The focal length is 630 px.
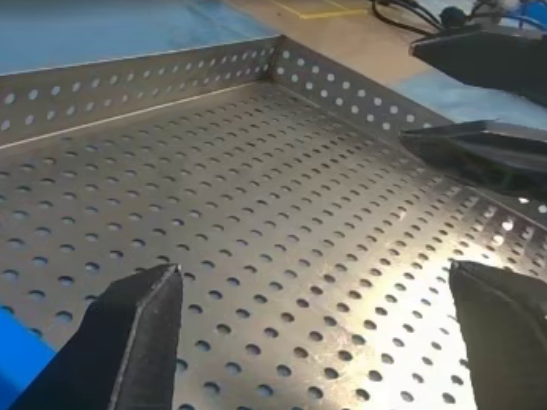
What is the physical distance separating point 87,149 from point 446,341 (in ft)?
0.679

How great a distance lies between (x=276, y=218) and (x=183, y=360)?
124 millimetres

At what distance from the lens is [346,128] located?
0.489m

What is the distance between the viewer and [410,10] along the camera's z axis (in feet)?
3.383

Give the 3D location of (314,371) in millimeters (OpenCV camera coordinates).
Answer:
(16, 66, 243)

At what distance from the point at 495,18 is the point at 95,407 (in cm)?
100.4

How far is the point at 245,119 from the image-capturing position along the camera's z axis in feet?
1.445

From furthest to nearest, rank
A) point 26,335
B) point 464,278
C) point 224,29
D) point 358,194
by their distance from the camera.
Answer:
point 224,29 → point 358,194 → point 26,335 → point 464,278

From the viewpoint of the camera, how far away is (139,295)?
85 millimetres

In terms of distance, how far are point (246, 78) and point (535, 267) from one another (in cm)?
26.0

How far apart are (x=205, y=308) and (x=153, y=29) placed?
35.5cm

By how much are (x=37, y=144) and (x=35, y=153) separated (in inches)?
0.43

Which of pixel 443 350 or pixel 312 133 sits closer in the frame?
pixel 443 350

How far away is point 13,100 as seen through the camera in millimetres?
301

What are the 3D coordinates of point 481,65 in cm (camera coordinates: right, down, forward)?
(8.9, -6.0, 27.0)

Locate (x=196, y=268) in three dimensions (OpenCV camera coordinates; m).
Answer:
(-0.034, 0.028, 0.270)

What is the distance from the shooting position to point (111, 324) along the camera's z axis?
78 mm

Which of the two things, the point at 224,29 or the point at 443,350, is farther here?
the point at 224,29

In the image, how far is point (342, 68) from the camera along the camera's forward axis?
0.514 m

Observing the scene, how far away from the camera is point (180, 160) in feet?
1.163

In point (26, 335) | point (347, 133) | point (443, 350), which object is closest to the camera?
point (26, 335)

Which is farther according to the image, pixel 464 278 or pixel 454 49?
pixel 454 49

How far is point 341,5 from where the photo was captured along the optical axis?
0.921 meters
